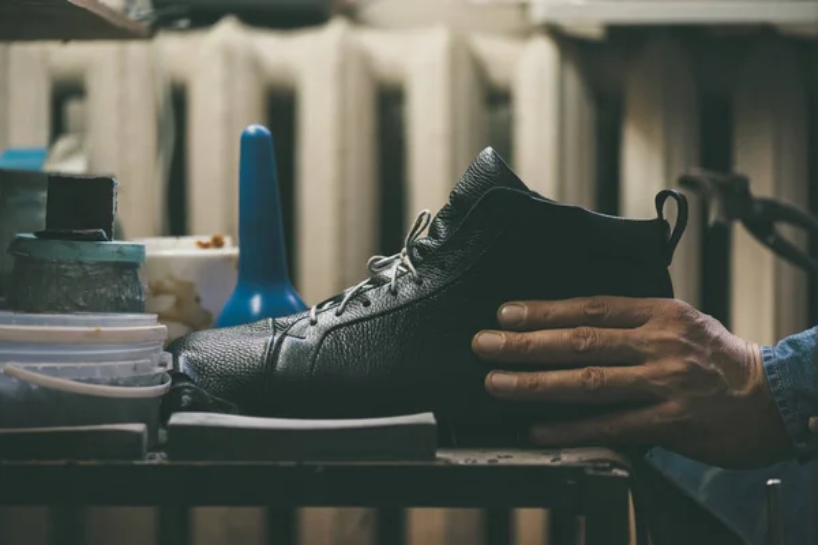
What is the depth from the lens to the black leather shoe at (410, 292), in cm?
114.3
